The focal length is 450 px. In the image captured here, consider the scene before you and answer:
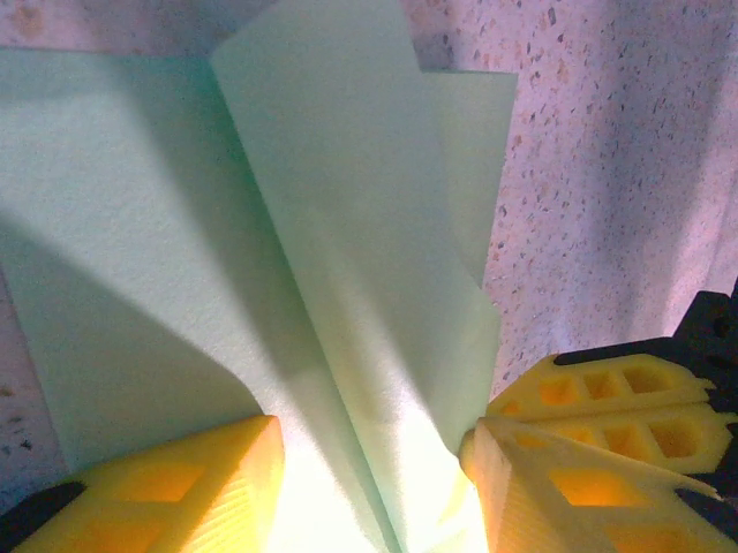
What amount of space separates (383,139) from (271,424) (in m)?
0.059

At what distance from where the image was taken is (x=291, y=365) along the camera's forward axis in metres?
0.090

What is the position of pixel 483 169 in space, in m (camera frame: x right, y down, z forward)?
(0.030, -0.027, 0.116)

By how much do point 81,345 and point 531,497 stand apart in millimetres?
67

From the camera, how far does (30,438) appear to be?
0.205 feet

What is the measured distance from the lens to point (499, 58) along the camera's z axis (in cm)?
10.8

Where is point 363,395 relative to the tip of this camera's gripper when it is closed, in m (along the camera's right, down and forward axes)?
(-0.002, -0.007, 0.008)

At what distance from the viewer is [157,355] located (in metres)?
0.071

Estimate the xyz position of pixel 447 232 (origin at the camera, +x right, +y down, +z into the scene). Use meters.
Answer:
(0.019, -0.011, 0.110)

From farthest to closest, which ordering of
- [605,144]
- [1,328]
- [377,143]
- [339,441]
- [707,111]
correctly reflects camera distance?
1. [707,111]
2. [605,144]
3. [339,441]
4. [377,143]
5. [1,328]

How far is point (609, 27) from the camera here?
0.139 metres

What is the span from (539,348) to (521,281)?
4.1 centimetres

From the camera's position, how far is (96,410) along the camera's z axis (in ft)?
0.222

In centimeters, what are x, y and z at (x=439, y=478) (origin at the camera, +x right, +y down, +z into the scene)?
(2.0, 5.7, 12.6)

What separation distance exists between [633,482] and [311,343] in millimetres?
60

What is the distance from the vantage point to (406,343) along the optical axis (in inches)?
4.13

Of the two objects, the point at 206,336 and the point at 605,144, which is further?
the point at 605,144

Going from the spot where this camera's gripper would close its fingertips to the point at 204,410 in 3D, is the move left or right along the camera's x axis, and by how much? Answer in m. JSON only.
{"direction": "left", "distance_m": 0.031}

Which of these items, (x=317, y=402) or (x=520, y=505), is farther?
(x=317, y=402)

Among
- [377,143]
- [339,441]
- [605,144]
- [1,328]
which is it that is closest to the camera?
[1,328]

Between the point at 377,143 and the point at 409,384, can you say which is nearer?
the point at 377,143

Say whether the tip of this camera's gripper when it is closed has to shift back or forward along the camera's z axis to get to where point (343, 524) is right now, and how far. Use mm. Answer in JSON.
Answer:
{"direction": "forward", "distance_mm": 26}

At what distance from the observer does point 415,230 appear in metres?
0.099

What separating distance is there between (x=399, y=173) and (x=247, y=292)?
38 millimetres

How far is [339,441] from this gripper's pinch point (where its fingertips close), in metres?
0.017

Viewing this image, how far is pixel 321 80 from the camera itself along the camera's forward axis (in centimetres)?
7.2
